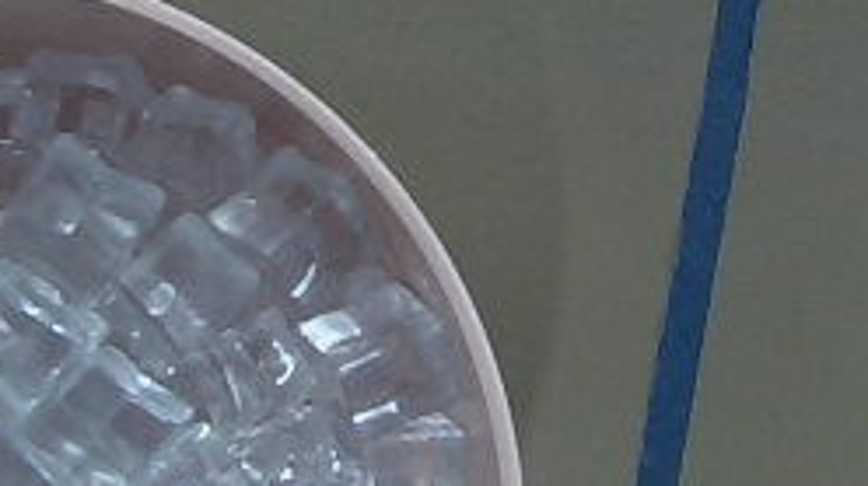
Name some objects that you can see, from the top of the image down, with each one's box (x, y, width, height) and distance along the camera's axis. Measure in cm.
- clear plastic cube: [14, 49, 136, 105]; 32.2 cm
- clear plastic cube: [116, 84, 143, 129]; 31.9 cm
- clear plastic cube: [206, 147, 172, 164]; 31.6 cm
- clear plastic cube: [298, 276, 164, 158]; 31.7 cm

